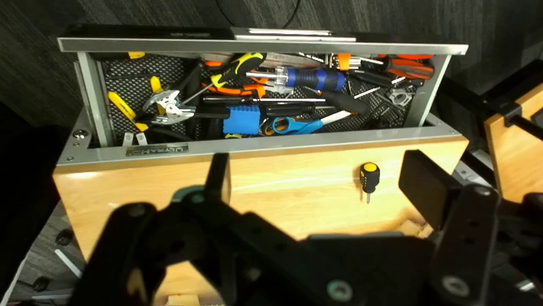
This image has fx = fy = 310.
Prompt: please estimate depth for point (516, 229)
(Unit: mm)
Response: 115 mm

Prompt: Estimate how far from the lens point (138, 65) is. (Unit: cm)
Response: 50.8 cm

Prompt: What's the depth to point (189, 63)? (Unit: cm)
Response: 52.3 cm

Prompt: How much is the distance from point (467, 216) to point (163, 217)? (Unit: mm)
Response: 99 mm

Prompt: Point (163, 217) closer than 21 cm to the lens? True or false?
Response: true

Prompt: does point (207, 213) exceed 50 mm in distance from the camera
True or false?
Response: true

